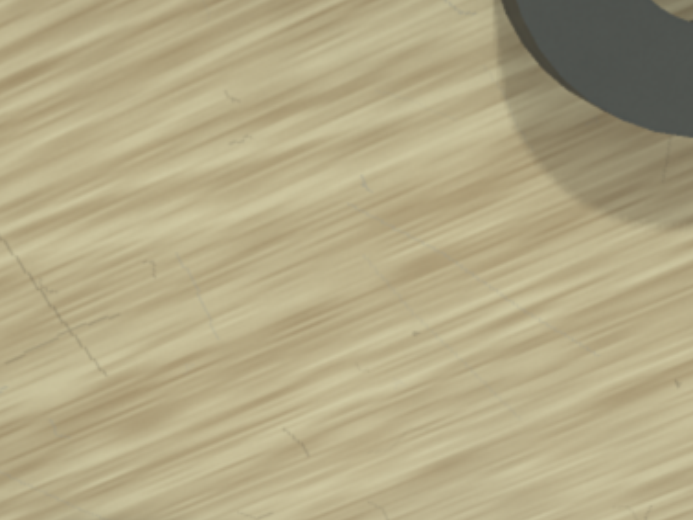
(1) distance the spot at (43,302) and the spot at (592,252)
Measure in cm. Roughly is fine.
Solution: 10 centimetres
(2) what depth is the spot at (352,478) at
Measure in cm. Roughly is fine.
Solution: The spot at (352,478) sits about 19 centimetres away.
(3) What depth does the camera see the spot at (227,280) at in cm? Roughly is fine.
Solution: The camera is 18 centimetres from the spot at (227,280).
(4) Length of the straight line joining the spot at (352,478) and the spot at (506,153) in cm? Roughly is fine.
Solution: Just about 7 centimetres.
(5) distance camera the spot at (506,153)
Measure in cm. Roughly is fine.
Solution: 17 centimetres, roughly.
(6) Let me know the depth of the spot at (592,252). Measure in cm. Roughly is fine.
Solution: Maybe 17 centimetres.
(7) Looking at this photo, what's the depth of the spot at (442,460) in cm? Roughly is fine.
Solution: 19 centimetres, roughly.
